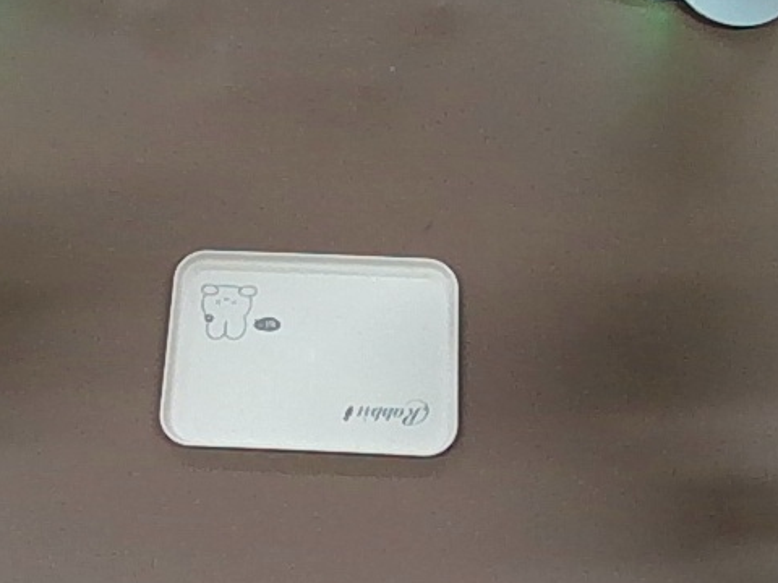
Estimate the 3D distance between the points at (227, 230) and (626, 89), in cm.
49.3
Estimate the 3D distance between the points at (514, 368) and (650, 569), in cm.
24.1
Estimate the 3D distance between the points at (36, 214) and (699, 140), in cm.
75.4
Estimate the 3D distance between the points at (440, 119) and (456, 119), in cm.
1.9
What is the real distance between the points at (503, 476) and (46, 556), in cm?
46.5
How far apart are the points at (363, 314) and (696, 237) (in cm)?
37.8
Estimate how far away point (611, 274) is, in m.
1.160
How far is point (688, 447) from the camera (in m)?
1.093
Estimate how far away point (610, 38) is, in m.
1.266
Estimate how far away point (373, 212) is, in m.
1.190
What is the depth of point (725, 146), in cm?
120.7
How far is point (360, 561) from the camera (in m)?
1.055
